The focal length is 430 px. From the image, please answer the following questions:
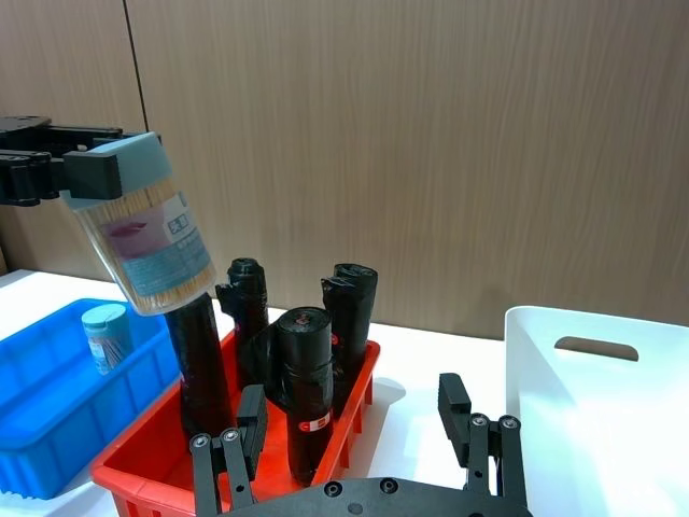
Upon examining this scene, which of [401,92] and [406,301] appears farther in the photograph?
[406,301]

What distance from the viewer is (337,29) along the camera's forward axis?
1.717 feet

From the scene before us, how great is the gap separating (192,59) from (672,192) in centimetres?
63.3

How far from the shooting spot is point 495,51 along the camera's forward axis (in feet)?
1.571

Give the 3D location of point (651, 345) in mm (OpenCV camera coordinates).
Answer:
(309, 86, 419)

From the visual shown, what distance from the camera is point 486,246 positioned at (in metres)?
0.563

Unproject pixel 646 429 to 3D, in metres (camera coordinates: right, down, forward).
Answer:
(0.315, 0.177, 0.436)

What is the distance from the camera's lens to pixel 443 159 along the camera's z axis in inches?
21.29

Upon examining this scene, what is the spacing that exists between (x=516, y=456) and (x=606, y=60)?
484 millimetres

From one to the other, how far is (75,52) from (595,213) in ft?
2.544

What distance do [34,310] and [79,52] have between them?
42.8cm

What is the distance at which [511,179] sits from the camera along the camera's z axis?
52.3 centimetres

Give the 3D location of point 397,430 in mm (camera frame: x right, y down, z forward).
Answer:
(59, 182, 451)

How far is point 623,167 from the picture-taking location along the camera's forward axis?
0.480 metres

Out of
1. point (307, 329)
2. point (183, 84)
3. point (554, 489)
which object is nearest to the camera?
point (307, 329)

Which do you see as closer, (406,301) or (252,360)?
(252,360)

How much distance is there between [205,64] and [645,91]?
1.789ft

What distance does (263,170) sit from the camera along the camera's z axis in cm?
62.6

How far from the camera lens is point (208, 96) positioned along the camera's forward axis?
60.9 cm

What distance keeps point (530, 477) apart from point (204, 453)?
1.219 ft

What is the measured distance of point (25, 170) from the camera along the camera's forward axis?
0.158m

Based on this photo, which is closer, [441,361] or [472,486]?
[472,486]

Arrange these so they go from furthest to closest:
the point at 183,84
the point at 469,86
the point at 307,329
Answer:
the point at 183,84 → the point at 469,86 → the point at 307,329
